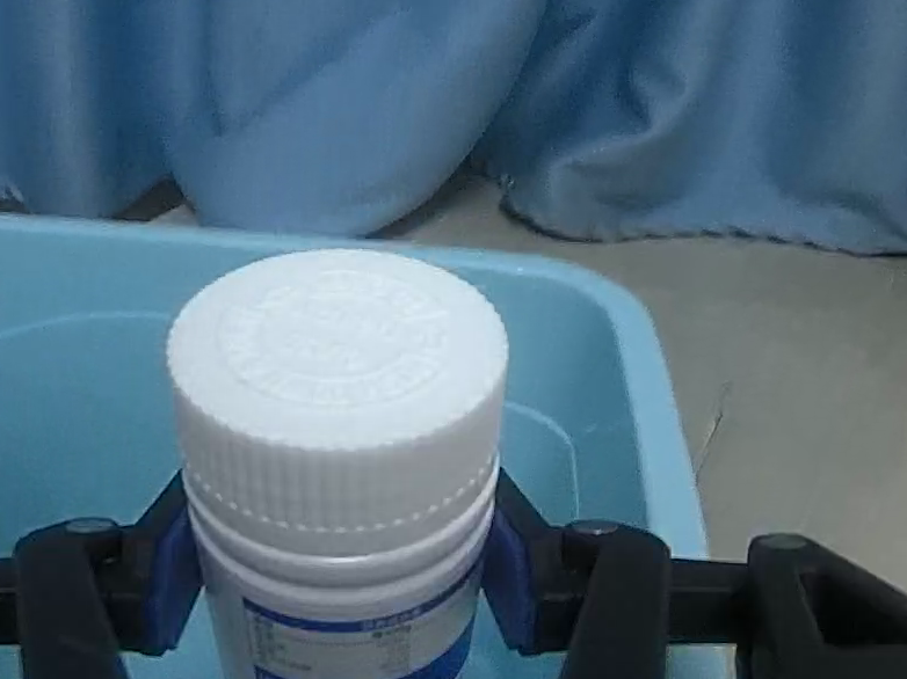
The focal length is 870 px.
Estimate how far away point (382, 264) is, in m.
0.116
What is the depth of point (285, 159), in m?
0.685
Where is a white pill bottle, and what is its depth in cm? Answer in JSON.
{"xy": [340, 382], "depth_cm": 9.8}
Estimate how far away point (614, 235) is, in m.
0.722
